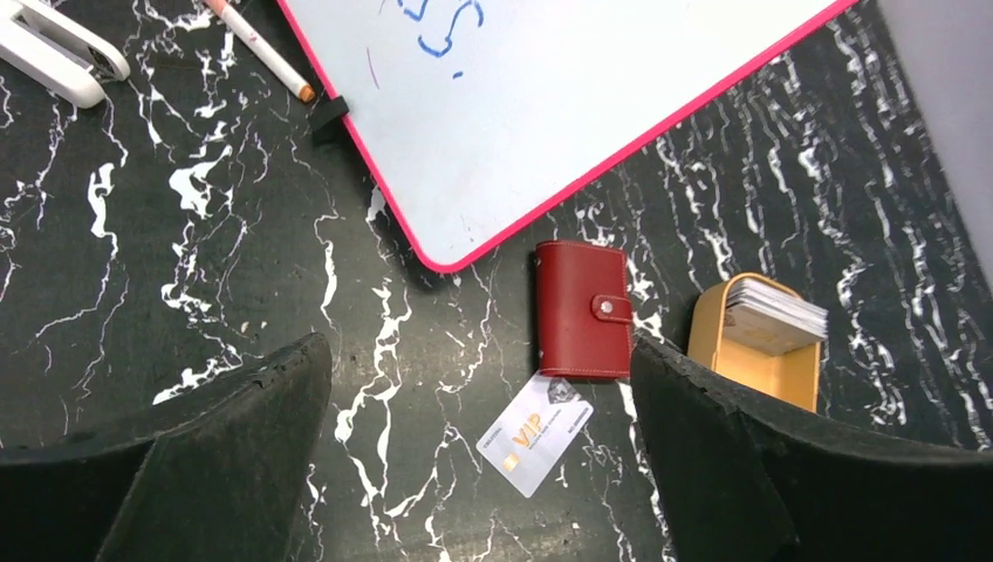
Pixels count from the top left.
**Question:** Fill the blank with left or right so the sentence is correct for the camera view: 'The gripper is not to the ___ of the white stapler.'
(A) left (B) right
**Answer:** (A)

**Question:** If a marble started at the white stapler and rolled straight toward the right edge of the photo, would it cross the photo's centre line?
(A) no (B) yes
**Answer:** (B)

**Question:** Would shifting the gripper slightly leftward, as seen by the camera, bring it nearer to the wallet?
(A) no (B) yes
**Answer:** (A)

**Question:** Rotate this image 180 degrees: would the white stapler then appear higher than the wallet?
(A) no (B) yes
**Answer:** (A)

